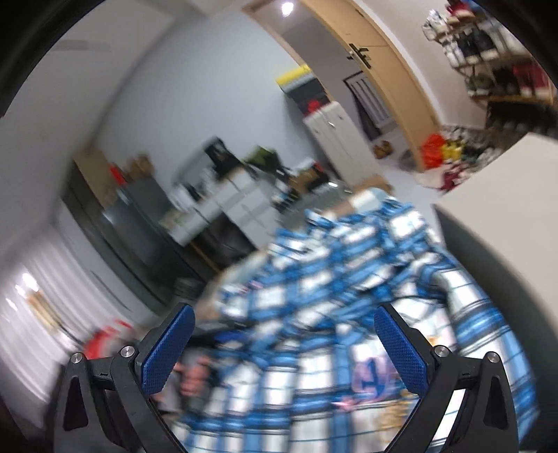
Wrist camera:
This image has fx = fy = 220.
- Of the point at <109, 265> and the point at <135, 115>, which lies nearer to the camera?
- The point at <135, 115>
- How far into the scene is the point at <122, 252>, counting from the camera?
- 6.6 feet
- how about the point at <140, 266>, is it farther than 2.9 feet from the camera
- Yes
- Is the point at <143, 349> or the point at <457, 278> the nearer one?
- The point at <143, 349>
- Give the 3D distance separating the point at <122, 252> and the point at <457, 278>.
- 9.3 feet
